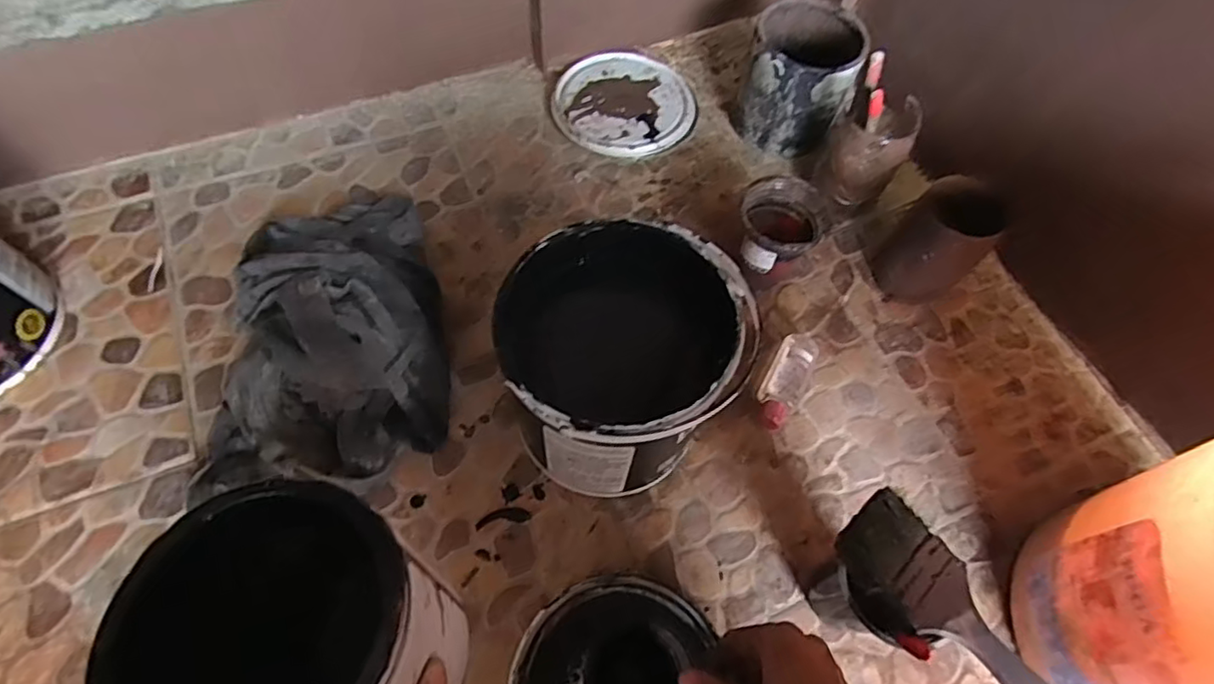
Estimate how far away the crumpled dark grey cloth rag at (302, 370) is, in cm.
57.5
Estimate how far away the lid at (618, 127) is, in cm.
79.3
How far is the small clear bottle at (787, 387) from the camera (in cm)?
61.7
